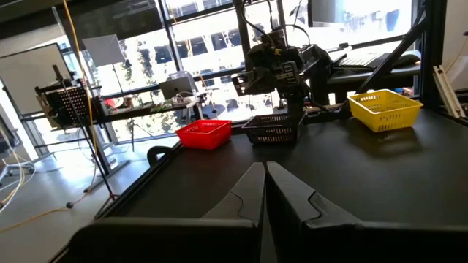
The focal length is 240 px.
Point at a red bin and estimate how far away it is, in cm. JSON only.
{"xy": [205, 134], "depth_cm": 67.2}
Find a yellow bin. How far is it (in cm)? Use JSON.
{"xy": [395, 116], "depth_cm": 54.6}
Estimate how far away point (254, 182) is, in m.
0.083
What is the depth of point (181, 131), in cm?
77.2
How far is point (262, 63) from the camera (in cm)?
60.6
